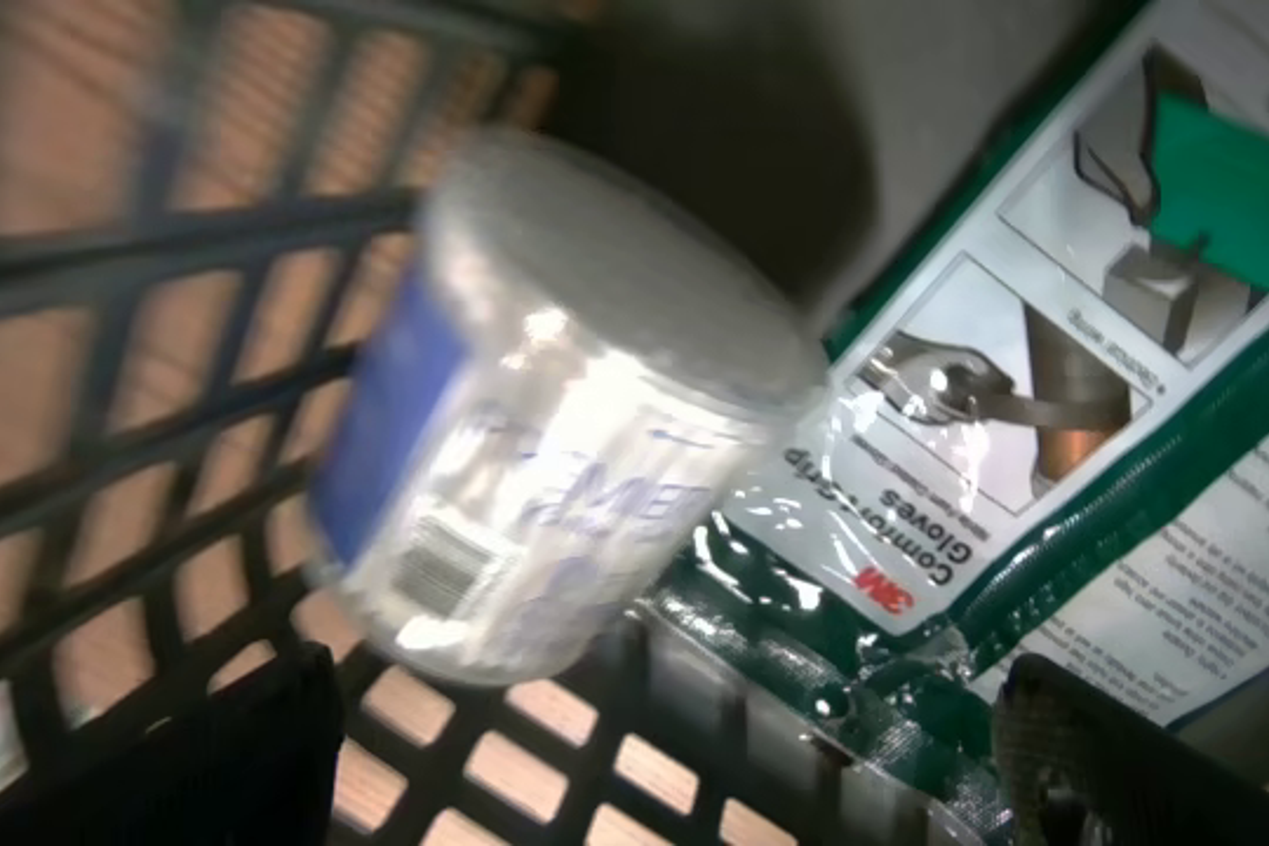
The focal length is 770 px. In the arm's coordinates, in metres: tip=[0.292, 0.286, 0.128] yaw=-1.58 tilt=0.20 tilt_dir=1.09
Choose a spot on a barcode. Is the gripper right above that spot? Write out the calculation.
Barcode: pixel (445, 562)
Spot straight below the gripper: (719, 520)
Offset right in the picture ≈ -0.046 m
Offset up in the picture ≈ -0.005 m
Picture right, in the arm's axes = (cos(yaw), sin(yaw)) = (cos(-1.58), sin(-1.58)) = (-0.009, -1.000)
Picture up, in the arm's axes = (-sin(yaw), cos(yaw)) = (1.000, -0.009)
Move = offset right × picture right + offset up × picture up = -0.046 × (-0.009, -1.000) + (-0.005) × (1.000, -0.009) = (-0.005, 0.046) m
Goal = tip + move = (0.292, 0.286) + (-0.005, 0.046) = (0.287, 0.332) m
Distance to move = √((-0.005)² + 0.046²) = 0.046 m
Lined up (within 0.02 m)? 0.046 ≥ 0.02, so no
